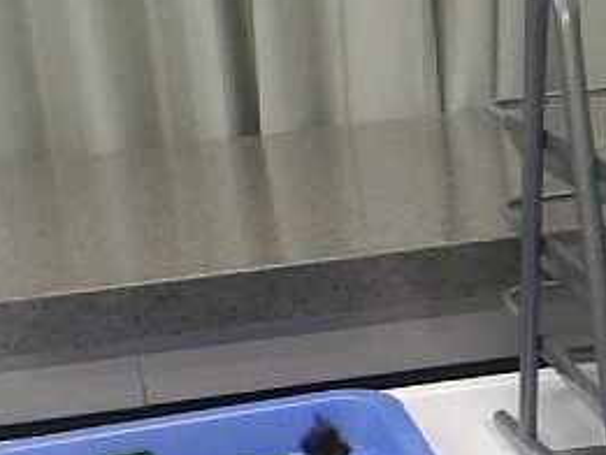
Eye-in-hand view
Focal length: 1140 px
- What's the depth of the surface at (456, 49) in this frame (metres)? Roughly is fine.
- 1.36 m
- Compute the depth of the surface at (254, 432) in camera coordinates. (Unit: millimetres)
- 673 mm
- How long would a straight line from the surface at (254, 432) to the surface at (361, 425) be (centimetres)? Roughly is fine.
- 6 cm
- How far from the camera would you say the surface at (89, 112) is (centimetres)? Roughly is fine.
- 134 cm
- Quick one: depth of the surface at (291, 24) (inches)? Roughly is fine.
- 53 in
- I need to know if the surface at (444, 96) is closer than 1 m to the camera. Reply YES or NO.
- NO
